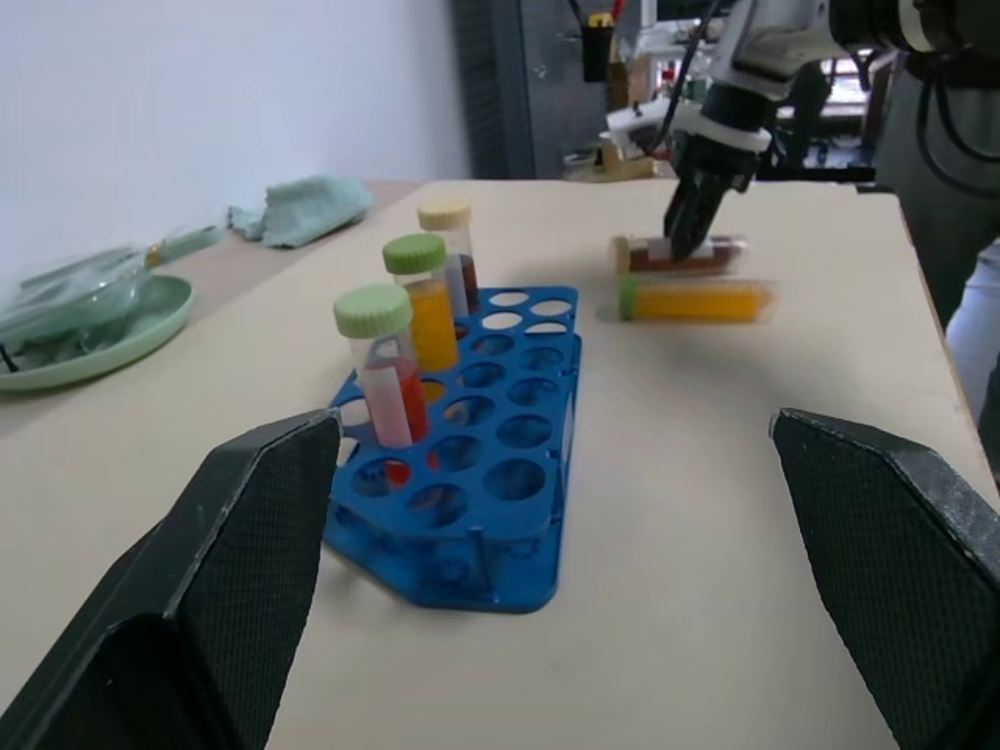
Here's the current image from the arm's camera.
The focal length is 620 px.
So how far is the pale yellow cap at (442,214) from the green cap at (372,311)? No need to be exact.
That's roughly 14 centimeters.
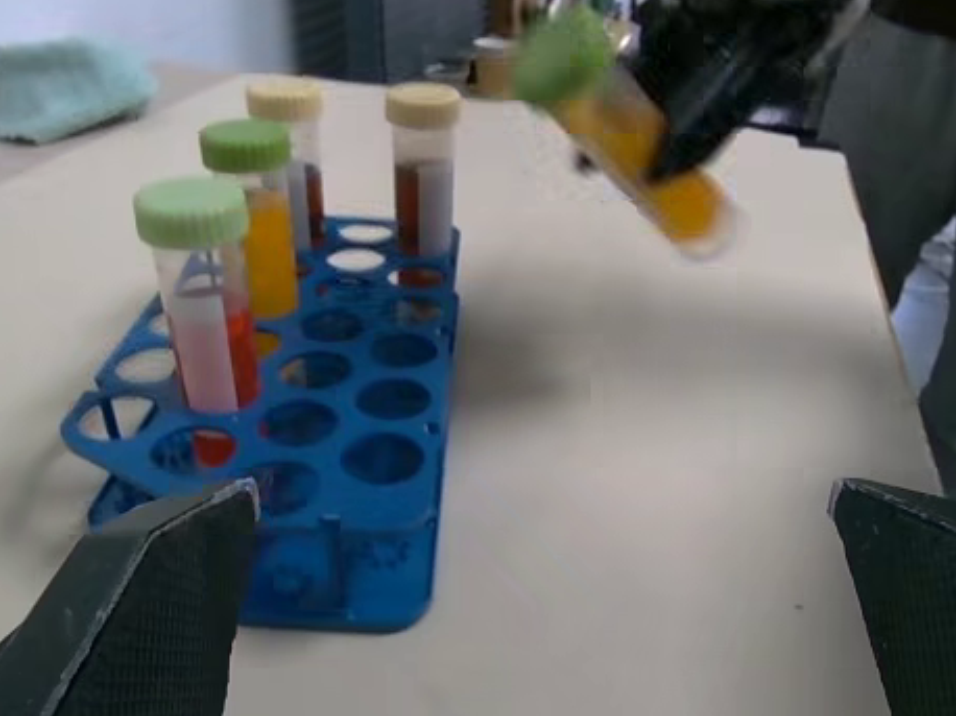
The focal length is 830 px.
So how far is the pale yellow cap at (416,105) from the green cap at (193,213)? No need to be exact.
That's roughly 15 centimeters.
